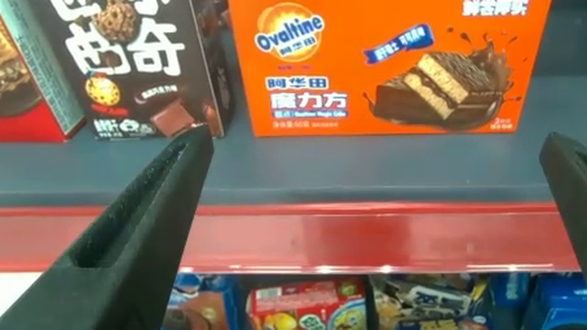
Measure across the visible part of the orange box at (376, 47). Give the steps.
Actual size ≈ 17.2 cm
Endpoints: (238, 51), (538, 43)
Size in the image = √((538 - 238)² + (51 - 43)²) = 300 px
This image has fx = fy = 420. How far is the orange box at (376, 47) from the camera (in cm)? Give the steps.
Depth = focal length · actual size / size in the image = 420 · 17.2 / 300 = 24.1 cm
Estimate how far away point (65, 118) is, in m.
0.280
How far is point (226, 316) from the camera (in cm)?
58.1
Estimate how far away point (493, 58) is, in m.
0.243
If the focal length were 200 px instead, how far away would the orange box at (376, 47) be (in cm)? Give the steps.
Depth = focal length · actual size / size in the image = 200 · 17.2 / 300 = 11.5 cm
